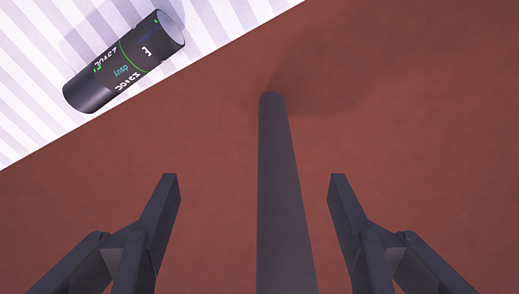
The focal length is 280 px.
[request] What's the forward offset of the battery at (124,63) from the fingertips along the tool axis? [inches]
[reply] Approx. 1.2 in
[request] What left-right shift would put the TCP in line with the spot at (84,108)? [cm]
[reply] Left: 9.4 cm
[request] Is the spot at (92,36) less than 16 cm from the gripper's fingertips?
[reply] Yes
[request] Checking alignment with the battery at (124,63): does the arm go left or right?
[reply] Left
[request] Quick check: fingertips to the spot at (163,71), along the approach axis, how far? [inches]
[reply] Approx. 2.0 in
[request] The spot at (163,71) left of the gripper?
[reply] Yes
